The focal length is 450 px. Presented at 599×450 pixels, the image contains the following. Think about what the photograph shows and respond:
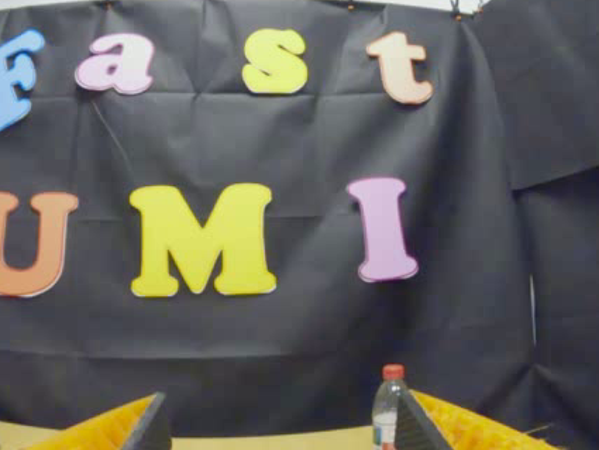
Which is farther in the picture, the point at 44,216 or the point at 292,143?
the point at 292,143

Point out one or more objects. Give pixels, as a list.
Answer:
- bottle [388, 419]

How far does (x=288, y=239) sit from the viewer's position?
1141 mm

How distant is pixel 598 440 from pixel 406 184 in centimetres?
95.8

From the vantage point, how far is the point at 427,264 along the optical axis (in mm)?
1182

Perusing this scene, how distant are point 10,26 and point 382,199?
1.367 m

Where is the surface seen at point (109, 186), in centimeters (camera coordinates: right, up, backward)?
(-48.8, 10.8, -109.3)

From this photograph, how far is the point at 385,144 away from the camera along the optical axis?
1.234 m

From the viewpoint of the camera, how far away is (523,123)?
1178mm

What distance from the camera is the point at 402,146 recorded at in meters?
1.231

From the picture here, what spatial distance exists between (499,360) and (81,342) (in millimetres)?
1089

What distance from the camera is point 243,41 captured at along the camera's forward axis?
124.0cm

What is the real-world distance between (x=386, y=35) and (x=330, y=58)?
221 mm

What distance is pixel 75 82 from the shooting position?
1.138 m

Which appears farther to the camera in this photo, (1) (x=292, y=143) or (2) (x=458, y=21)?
(2) (x=458, y=21)

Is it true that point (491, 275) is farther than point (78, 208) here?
Yes

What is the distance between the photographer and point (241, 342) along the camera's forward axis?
105.9 centimetres

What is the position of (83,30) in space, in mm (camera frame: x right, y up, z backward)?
(-677, 691, -1183)
